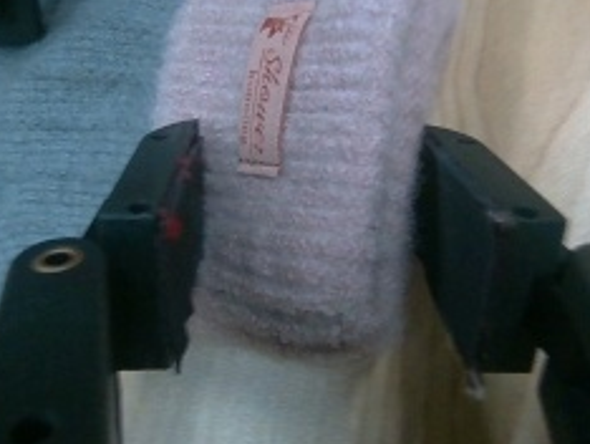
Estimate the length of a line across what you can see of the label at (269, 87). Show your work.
Real size ≈ 3.2 cm
Edges: (252, 172), (287, 4)
Size in the image = √((287 - 252)² + (172 - 4)²) = 172 px
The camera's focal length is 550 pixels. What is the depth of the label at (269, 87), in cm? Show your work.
Distance = focal length × real size / size in the image = 550 × 3.2 / 172 = 10.2 cm
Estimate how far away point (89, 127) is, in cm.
13.6
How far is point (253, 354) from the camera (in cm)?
11.6
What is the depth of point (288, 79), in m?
0.099
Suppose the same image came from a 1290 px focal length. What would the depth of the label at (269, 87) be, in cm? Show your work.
Distance = focal length × real size / size in the image = 1290 × 3.2 / 172 = 24.0 cm
